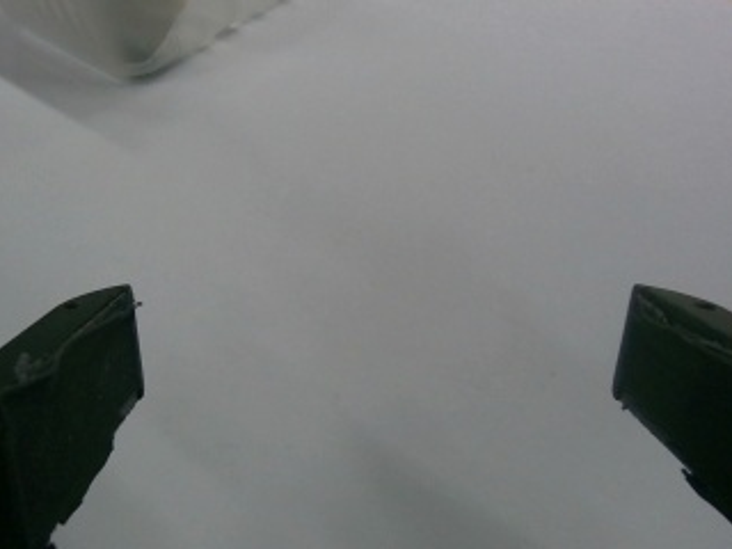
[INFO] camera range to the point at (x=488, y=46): 0.303m
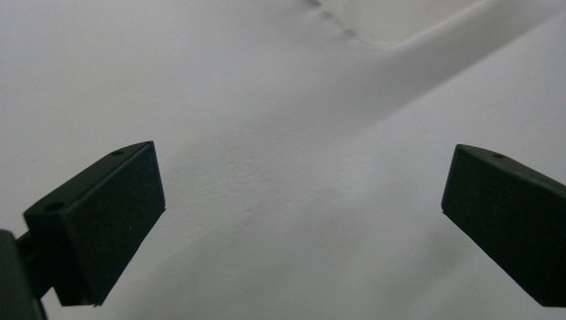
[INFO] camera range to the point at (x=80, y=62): 0.185m
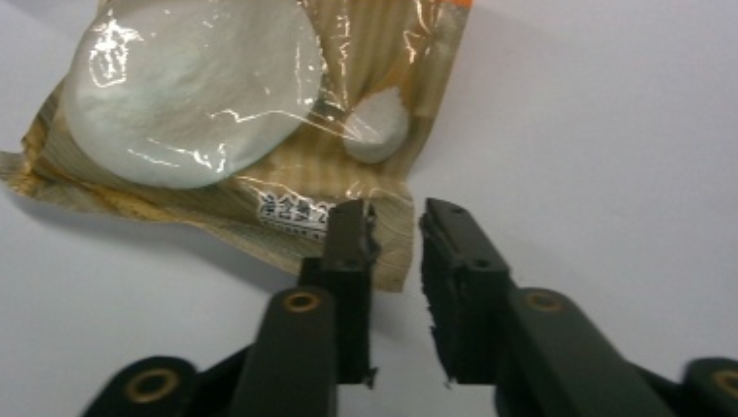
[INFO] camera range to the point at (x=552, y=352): 0.058m
